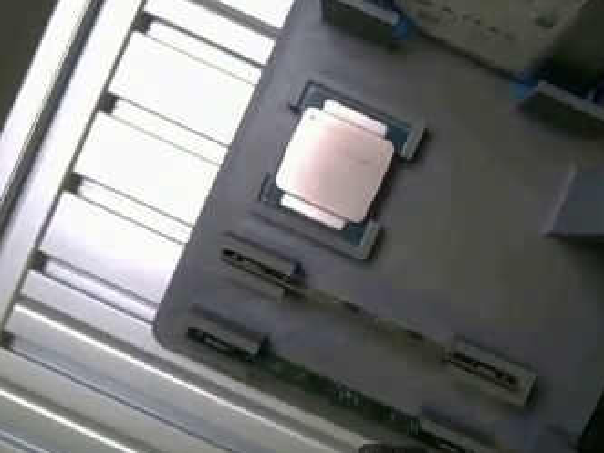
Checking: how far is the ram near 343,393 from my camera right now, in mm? about 319 millimetres
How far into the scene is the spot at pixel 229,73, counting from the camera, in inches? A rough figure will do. about 13 inches
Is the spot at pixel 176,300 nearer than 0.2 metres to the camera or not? no
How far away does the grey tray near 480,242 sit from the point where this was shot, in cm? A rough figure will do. about 31 centimetres
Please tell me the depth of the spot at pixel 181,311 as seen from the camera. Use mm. about 324 millimetres
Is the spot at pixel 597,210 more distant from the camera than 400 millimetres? no
